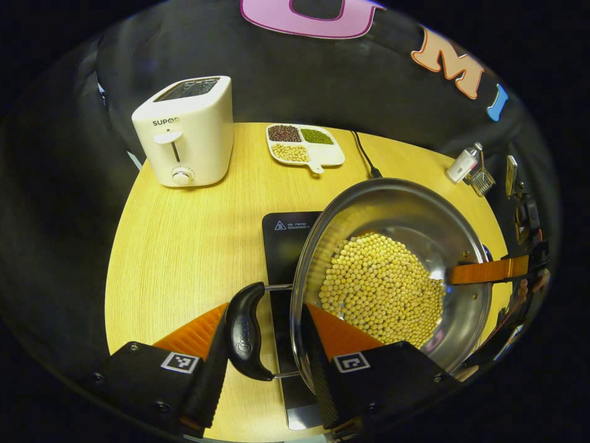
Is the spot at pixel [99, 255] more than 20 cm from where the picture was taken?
yes
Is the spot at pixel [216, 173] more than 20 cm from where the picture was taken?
yes
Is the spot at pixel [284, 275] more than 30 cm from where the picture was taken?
no
